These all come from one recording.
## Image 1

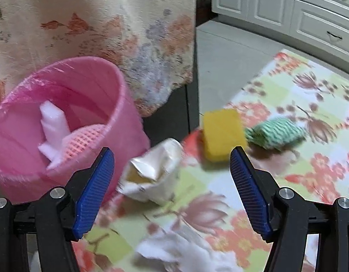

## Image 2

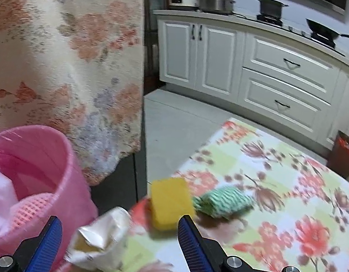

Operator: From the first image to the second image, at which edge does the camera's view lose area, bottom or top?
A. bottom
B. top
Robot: A.
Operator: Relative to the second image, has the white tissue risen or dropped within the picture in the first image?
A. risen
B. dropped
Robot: A.
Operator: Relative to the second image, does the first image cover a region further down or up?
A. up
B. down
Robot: B.
